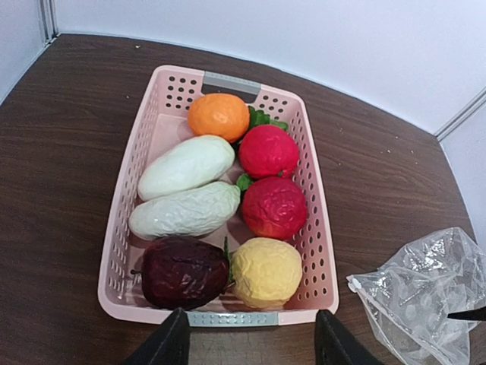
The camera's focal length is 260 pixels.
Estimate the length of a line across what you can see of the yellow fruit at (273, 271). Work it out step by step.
Actual size ≈ 6.5 cm
Edges: (233, 274), (301, 270)
Apparent size = √((301 − 233)² + (274 − 270)²) = 68 px
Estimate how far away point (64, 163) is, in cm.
27.3
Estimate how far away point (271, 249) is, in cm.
23.2
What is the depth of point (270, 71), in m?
0.51
